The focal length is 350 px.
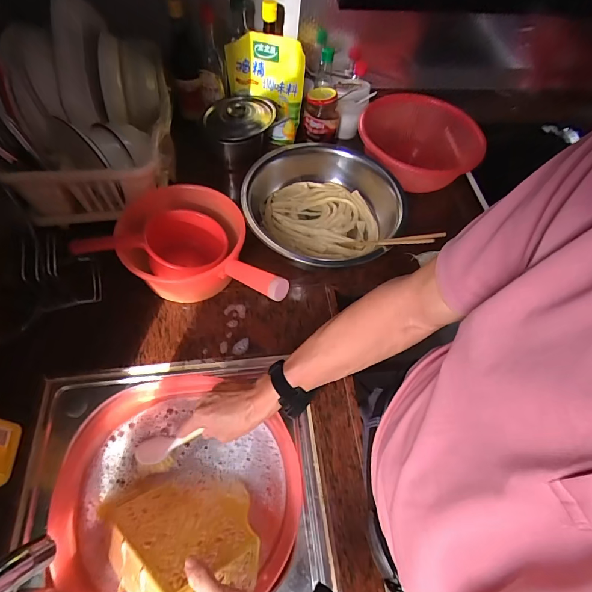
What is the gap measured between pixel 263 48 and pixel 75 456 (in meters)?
0.908

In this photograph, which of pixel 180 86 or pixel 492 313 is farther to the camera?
pixel 180 86

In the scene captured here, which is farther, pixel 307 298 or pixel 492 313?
pixel 307 298

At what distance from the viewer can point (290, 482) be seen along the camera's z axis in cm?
54.8

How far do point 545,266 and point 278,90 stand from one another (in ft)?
2.691

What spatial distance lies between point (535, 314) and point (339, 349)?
0.235 m

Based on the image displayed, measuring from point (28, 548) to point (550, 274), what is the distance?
422 mm

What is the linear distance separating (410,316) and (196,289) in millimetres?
366

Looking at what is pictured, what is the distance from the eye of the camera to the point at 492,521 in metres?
0.243

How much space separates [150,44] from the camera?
77.8 cm

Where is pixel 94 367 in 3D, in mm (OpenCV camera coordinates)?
(-356, 126, 618)

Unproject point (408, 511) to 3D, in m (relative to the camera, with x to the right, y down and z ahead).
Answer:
(0.100, 0.191, 0.310)

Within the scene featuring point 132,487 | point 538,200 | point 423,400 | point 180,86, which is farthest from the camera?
point 180,86

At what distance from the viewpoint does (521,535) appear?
0.227 meters

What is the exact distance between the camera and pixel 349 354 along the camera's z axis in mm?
438

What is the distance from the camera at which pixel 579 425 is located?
0.194 metres

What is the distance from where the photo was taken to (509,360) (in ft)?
0.802

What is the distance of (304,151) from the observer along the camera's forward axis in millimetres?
782

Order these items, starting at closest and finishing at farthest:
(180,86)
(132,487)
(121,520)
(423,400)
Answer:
1. (423,400)
2. (121,520)
3. (132,487)
4. (180,86)

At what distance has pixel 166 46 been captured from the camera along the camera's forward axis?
85.7cm

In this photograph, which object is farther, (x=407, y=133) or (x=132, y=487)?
(x=407, y=133)

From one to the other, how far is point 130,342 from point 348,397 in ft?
1.311

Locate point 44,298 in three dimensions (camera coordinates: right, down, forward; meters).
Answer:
(-0.432, 0.005, 0.602)
